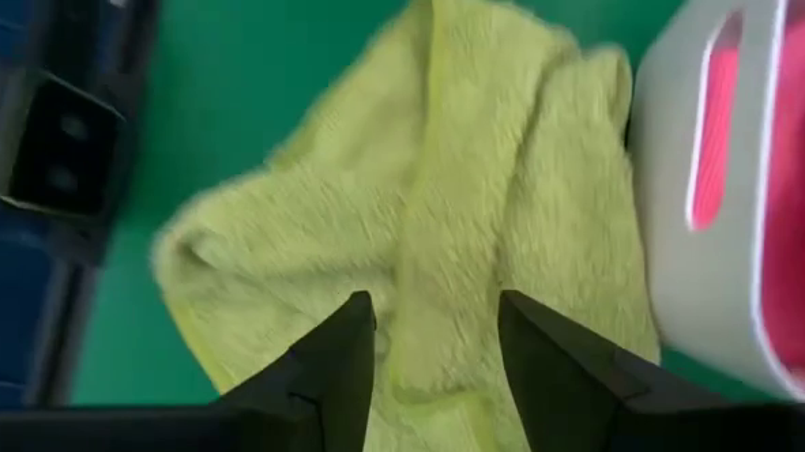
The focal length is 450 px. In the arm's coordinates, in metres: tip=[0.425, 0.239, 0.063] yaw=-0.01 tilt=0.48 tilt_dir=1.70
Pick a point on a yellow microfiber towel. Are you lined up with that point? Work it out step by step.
Yellow microfiber towel: pixel (440, 195)
Where the gripper would land: (436, 316)
Error right in the picture ≈ 0.002 m
Error up in the picture ≈ 0.039 m
Picture right, in the arm's axes = (cos(yaw), sin(yaw)) = (cos(-0.01), sin(-0.01)) = (1.000, -0.010)
Picture up, in the arm's axes = (-sin(yaw), cos(yaw)) = (0.010, 1.000)
Move = error right × picture right + error up × picture up = 0.002 × (1.000, -0.010) + 0.039 × (0.010, 1.000) = (0.002, 0.039) m
Goal = tip + move = (0.425, 0.239) + (0.002, 0.039) = (0.427, 0.278) m
Length of the move = √(0.002² + 0.039²) = 0.039 m
Lined up (within 0.02 m)? 0.039 ≥ 0.02, so no
